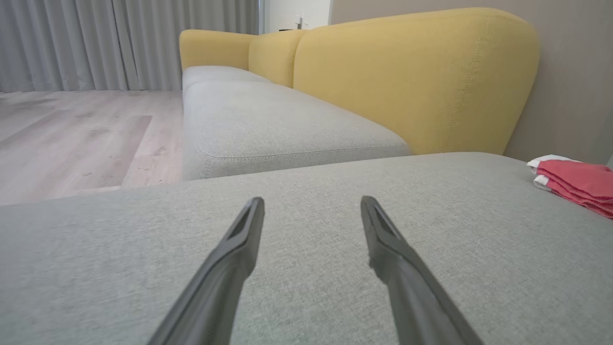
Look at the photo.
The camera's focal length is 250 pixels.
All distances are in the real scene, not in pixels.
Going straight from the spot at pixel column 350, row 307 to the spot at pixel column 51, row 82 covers 373.8 cm.
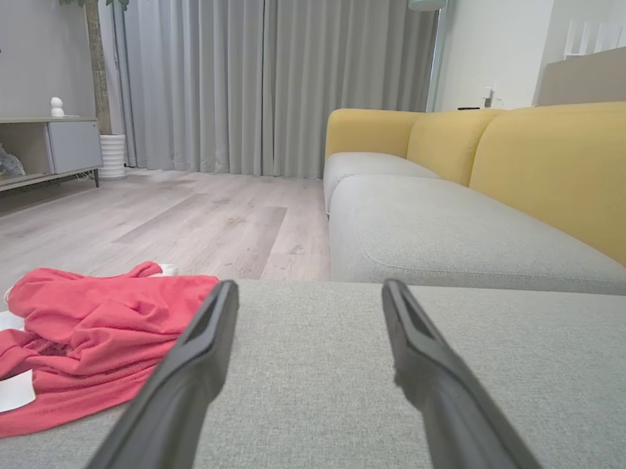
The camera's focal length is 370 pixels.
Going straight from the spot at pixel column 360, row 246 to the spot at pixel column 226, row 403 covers 55.4 cm.
